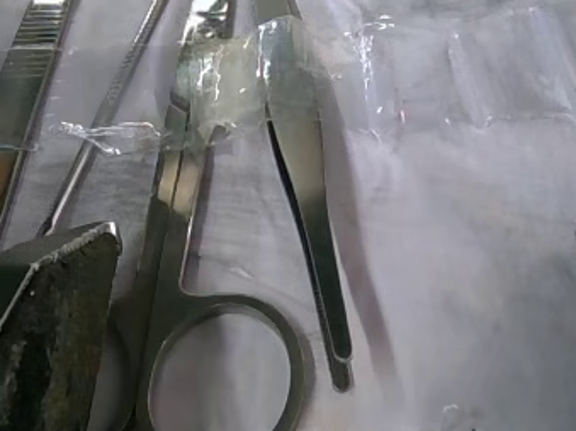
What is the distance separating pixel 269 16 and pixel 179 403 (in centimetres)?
8.4

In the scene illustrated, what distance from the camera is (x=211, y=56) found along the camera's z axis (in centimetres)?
13.5

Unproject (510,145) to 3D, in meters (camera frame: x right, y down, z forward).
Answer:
(0.039, -0.013, 0.117)

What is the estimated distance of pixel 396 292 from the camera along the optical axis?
10.3 cm

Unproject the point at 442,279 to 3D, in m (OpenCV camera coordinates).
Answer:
(0.024, 0.010, 0.104)

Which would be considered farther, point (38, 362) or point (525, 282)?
point (525, 282)

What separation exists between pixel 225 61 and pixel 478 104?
5.0 centimetres

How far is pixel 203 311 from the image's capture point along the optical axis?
0.101 m

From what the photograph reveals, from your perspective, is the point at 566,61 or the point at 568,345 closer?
the point at 568,345

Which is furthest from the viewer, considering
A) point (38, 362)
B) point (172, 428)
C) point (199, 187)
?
point (199, 187)

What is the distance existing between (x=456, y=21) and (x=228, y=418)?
93 millimetres

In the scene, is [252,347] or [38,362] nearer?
[38,362]

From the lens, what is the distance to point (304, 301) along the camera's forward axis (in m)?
0.104

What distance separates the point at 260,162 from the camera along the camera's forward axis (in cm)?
12.1

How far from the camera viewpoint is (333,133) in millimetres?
120

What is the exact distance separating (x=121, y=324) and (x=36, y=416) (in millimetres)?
31

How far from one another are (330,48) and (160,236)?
5.4 centimetres

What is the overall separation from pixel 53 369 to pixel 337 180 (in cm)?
5.8

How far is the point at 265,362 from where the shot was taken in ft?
0.323

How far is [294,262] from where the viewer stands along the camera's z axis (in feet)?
0.357

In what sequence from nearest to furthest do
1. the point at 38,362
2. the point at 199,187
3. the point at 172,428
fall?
the point at 38,362 < the point at 172,428 < the point at 199,187

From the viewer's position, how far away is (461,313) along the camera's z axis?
0.100 metres

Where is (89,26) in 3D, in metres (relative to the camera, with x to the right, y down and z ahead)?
(-0.045, -0.043, 0.149)
